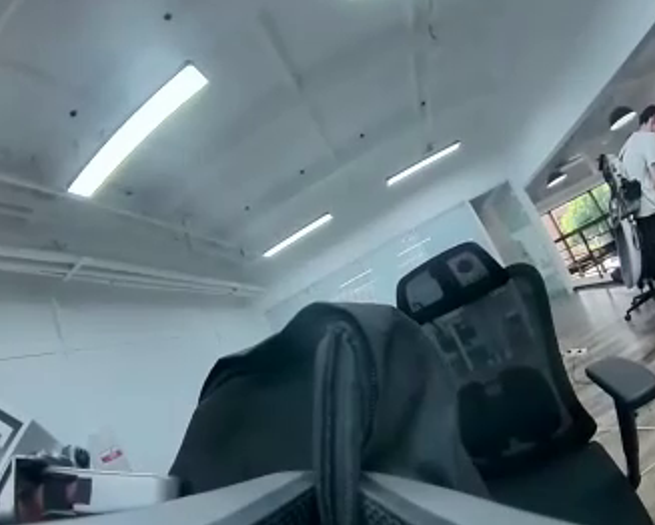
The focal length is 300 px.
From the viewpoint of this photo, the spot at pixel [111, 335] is 287.8 cm away.
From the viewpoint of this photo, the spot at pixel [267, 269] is 613.0 cm away.
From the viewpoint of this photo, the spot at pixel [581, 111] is 282.8 cm away.
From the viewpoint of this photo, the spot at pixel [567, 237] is 447.8 cm away.
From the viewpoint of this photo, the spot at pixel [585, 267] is 425.4 cm away.
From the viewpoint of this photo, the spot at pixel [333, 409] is 9.2 cm away.
